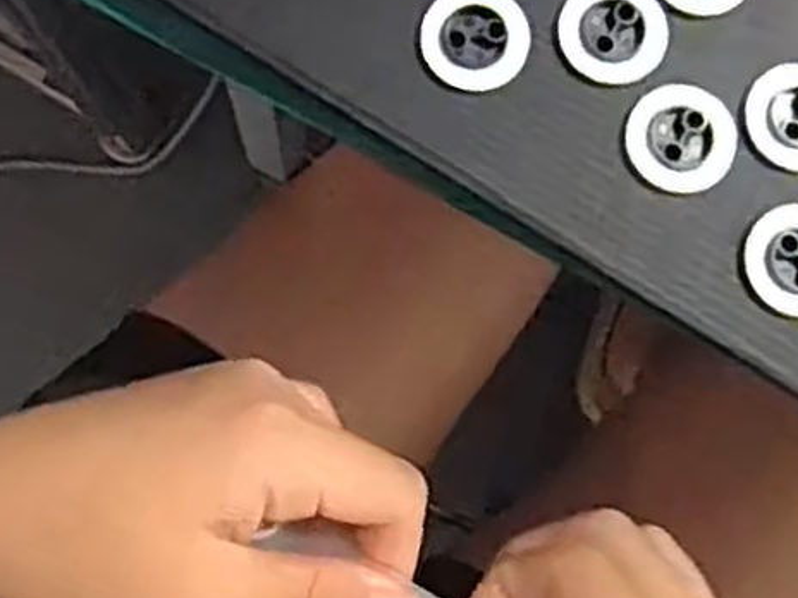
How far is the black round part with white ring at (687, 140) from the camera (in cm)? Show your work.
Edge pixels: (622, 139), (738, 139)
Real size ~ 3.0 cm
Apparent size = 738 - 622 = 116 px
Focal length ~ 1150 px
Distance = focal length * real size / apparent size = 1150 * 3.0 / 116 = 29.7 cm
